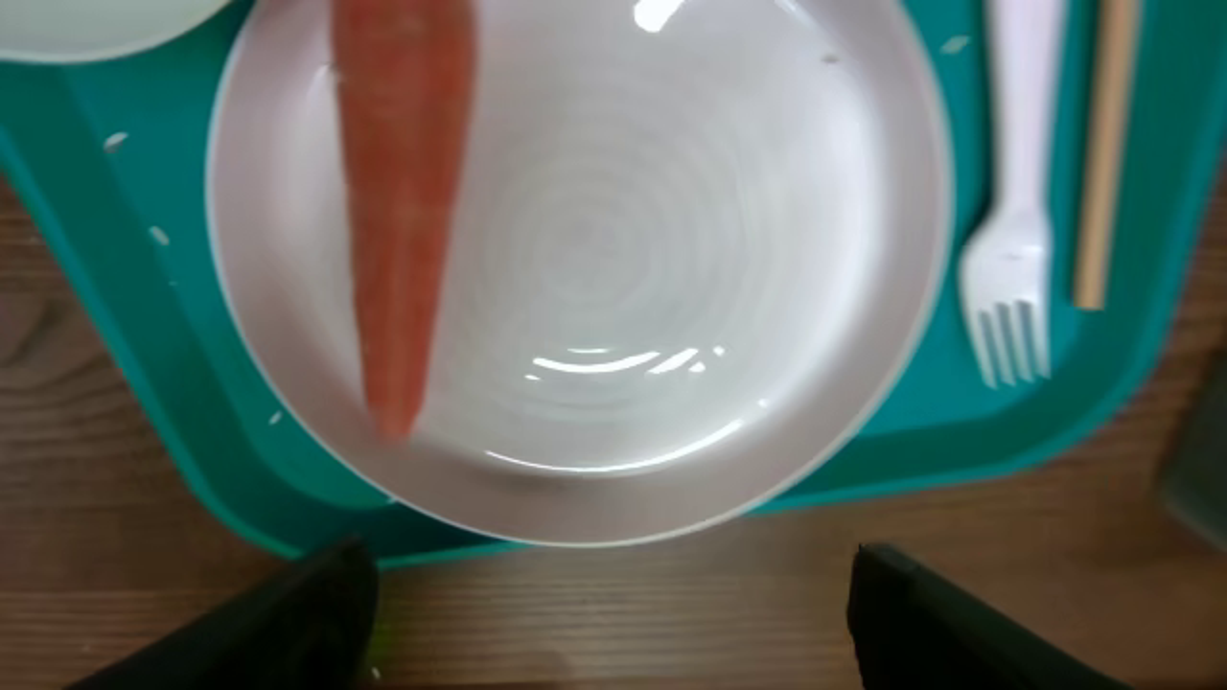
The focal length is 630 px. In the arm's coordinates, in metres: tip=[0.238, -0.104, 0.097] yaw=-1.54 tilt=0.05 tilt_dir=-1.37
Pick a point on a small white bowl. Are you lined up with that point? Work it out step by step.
Small white bowl: pixel (117, 29)
Where the gripper would land: (595, 313)
Gap right in the picture ≈ -0.087 m
Gap up in the picture ≈ 0.074 m
Picture right, in the arm's axes = (cos(yaw), sin(yaw)) = (cos(-1.54), sin(-1.54)) = (0.031, -1.000)
Picture up, in the arm's axes = (-sin(yaw), cos(yaw)) = (1.000, 0.031)
Move = gap right * picture right + gap up * picture up = -0.087 * (0.031, -1.000) + 0.074 * (1.000, 0.031) = (0.071, 0.089) m
Goal = tip + move = (0.238, -0.104) + (0.071, 0.089) = (0.309, -0.015) m
Distance to move = sqrt(0.071^2 + 0.089^2) = 0.114 m
Lined up (within 0.02 m)? 0.114 >= 0.02, so no
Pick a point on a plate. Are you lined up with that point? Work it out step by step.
Plate: pixel (696, 259)
Where the gripper would land: (595, 313)
Gap right in the picture ≈ 0.030 m
Gap up in the picture ≈ 0.017 m
Picture right, in the arm's axes = (cos(yaw), sin(yaw)) = (cos(-1.54), sin(-1.54)) = (0.031, -1.000)
Picture up, in the arm's axes = (-sin(yaw), cos(yaw)) = (1.000, 0.031)
Move = gap right * picture right + gap up * picture up = 0.030 * (0.031, -1.000) + 0.017 * (1.000, 0.031) = (0.018, -0.029) m
Goal = tip + move = (0.238, -0.104) + (0.018, -0.029) = (0.256, -0.133) m
Distance to move = sqrt(0.018^2 + (-0.029)^2) = 0.034 m
Lined up (within 0.02 m)? 0.034 >= 0.02, so no
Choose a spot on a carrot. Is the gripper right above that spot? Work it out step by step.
Carrot: pixel (403, 39)
Where the gripper would land: (595, 313)
Gap right in the picture ≈ -0.046 m
Gap up in the picture ≈ 0.073 m
Picture right, in the arm's axes = (cos(yaw), sin(yaw)) = (cos(-1.54), sin(-1.54)) = (0.031, -1.000)
Picture up, in the arm's axes = (-sin(yaw), cos(yaw)) = (1.000, 0.031)
Move = gap right * picture right + gap up * picture up = -0.046 * (0.031, -1.000) + 0.073 * (1.000, 0.031) = (0.072, 0.048) m
Goal = tip + move = (0.238, -0.104) + (0.072, 0.048) = (0.310, -0.056) m
Distance to move = sqrt(0.072^2 + 0.048^2) = 0.087 m
Lined up (within 0.02 m)? 0.087 >= 0.02, so no
